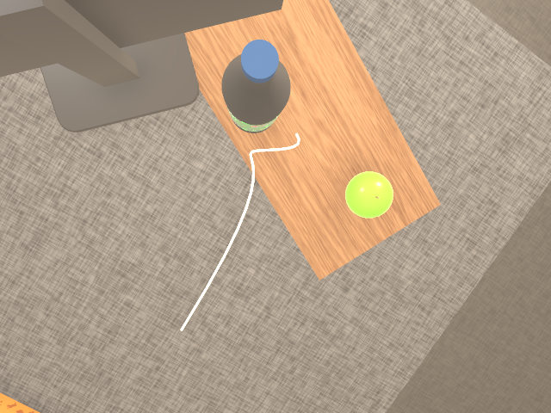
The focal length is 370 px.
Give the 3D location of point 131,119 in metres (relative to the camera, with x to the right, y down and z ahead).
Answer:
(-0.223, -0.135, 0.573)

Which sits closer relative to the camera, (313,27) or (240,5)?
(240,5)

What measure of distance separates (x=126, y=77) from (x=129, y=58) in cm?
2.8

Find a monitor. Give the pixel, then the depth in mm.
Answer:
(100, 56), 434 mm

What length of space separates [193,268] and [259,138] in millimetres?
242

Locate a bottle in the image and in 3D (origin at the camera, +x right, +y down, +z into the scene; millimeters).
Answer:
(256, 88), at (-18, -107, 335)

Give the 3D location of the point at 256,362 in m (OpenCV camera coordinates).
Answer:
(-0.032, 0.274, 0.649)

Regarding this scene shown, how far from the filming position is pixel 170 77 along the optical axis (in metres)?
0.566

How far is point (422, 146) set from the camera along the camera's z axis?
62.2cm

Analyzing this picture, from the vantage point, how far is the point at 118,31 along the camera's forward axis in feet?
1.452

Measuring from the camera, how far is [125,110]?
0.567m

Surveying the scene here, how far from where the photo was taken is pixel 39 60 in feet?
1.538

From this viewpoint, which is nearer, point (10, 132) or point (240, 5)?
point (240, 5)

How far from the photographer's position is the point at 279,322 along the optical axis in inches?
25.32

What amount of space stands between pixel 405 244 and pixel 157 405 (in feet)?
1.688

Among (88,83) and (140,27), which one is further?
(88,83)

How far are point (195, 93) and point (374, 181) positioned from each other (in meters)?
0.305

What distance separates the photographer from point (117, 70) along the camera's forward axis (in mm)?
502

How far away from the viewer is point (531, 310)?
4.608ft
